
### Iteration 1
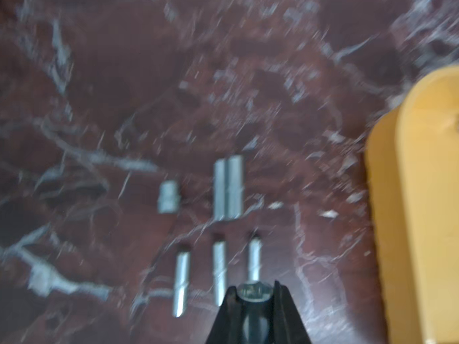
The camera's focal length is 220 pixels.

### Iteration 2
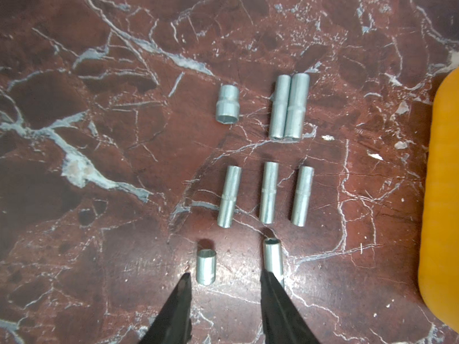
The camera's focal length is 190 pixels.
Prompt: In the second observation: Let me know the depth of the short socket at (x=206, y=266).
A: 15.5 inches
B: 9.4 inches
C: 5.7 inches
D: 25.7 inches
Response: C

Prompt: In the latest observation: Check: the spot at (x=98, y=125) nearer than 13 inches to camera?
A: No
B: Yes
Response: B

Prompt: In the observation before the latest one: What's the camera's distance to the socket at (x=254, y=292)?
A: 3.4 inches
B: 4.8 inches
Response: A

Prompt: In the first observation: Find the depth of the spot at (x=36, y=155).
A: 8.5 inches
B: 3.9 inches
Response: A

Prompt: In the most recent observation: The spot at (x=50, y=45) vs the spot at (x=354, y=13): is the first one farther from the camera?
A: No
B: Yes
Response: A

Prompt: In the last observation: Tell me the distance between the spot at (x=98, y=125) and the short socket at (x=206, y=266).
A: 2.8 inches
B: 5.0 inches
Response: B

